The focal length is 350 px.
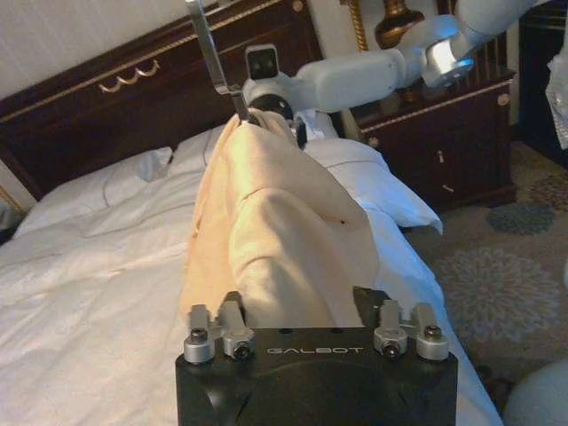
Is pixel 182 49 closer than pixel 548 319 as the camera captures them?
No

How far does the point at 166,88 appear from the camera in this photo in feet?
6.04

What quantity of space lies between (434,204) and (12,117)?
89.29 inches

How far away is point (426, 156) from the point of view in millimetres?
1508

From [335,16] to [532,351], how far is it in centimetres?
162.5

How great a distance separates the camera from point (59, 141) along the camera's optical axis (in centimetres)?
198.9

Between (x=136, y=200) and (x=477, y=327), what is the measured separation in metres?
1.33

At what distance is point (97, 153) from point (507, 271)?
214.7cm

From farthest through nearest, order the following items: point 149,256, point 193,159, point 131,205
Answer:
point 193,159 > point 131,205 > point 149,256

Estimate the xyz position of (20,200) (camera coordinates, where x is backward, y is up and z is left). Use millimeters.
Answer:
(-2241, 112, 1705)

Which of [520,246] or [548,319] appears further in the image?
[520,246]

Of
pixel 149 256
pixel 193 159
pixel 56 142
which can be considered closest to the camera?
pixel 149 256

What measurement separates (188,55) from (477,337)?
1767mm

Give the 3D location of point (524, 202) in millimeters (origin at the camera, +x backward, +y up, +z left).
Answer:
(-1570, 67, -1082)

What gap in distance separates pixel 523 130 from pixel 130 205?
2.05m

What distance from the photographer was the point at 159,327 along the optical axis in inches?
32.12

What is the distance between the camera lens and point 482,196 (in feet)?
5.24

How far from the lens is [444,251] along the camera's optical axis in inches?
59.29

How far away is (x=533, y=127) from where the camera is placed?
5.992 ft

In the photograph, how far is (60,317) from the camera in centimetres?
99.2

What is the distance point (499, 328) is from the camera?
116.0cm

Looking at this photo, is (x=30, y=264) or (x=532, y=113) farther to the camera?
(x=532, y=113)

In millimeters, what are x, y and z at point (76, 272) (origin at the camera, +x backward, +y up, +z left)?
(-1146, -183, 686)
